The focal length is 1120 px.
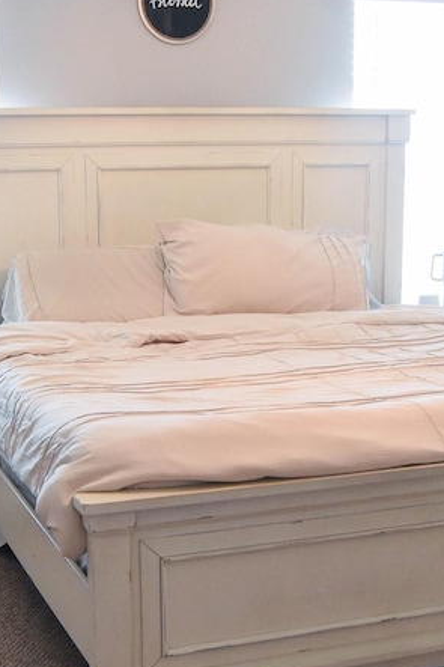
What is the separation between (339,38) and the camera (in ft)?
15.8

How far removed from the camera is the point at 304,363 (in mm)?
3307

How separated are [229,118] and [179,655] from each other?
2.58 m

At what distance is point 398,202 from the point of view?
15.7ft

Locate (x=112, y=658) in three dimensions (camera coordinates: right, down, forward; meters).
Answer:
(-0.24, 0.71, 2.38)

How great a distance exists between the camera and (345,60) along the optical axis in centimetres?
485

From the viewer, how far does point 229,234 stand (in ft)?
13.7

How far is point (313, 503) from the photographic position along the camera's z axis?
2.53 metres

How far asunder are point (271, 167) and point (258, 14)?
656mm

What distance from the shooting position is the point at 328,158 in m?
4.65

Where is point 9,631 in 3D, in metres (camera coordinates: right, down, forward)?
(-0.61, 0.85, 3.12)

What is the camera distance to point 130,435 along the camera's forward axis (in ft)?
7.98

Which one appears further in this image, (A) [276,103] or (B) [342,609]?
(A) [276,103]

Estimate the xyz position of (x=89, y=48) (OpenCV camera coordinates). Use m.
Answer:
(-0.52, -1.12, 4.44)

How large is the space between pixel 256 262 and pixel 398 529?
5.45 feet

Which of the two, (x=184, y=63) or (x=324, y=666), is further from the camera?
(x=184, y=63)

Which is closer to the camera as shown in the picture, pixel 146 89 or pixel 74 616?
pixel 74 616

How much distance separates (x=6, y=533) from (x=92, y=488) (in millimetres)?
1082

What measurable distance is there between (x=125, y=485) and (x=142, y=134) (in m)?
2.31

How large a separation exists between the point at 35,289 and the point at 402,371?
4.74 ft

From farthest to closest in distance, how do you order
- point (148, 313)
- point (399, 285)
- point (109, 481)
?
point (399, 285) > point (148, 313) > point (109, 481)

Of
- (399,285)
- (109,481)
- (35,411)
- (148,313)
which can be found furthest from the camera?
(399,285)

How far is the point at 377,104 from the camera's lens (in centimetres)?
496
